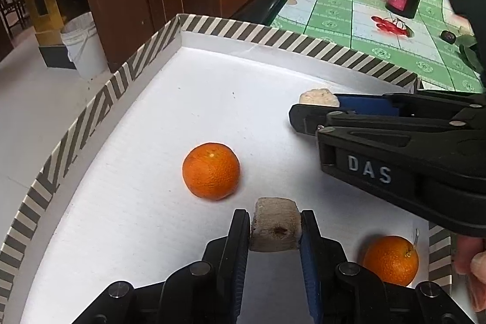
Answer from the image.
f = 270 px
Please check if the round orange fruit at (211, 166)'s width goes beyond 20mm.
yes
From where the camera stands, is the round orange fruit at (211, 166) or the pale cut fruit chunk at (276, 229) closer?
pale cut fruit chunk
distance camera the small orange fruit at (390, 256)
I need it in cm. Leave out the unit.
11.7
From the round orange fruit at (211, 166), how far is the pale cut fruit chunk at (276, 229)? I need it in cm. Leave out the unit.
5.0
